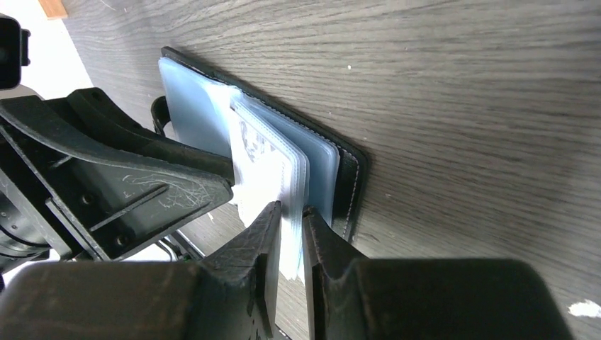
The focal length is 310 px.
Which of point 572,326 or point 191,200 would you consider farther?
point 191,200

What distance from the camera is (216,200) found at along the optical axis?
171 mm

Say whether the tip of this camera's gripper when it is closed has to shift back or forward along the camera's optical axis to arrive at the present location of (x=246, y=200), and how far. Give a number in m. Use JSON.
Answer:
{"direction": "forward", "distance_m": 0.024}

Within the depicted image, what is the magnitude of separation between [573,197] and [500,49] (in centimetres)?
3.9

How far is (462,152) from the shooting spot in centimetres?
8.7

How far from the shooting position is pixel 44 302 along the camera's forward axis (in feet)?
0.101

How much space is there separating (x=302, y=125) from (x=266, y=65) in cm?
3.1

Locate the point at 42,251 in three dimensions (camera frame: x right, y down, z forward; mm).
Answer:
(-166, 51, 197)

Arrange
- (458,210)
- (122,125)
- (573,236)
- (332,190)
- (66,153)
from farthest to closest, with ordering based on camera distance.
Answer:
(122,125)
(66,153)
(332,190)
(458,210)
(573,236)

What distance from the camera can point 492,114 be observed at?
0.077m

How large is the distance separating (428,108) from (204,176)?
120mm

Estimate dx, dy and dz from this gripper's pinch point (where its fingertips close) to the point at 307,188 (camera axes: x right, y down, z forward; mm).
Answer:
(8, -12, -15)

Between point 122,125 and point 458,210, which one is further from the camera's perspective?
point 122,125

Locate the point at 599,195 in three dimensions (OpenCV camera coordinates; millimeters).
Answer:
(68, 5, 68)

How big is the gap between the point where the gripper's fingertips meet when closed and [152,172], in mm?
78

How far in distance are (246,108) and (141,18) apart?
0.454ft

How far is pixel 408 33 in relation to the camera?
84mm

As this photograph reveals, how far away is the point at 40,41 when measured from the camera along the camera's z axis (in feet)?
1.505

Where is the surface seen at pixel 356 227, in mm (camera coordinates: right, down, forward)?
(27, 24, 139)

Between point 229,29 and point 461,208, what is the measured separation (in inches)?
4.91

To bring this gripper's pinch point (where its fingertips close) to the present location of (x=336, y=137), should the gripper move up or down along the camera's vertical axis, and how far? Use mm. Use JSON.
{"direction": "up", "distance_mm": 33}

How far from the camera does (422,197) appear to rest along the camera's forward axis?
10.4cm

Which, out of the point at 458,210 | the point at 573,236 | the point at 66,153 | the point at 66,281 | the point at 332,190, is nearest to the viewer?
the point at 66,281

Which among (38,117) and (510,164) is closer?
(510,164)

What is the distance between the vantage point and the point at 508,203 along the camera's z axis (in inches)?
3.29

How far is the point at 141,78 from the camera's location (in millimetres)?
277
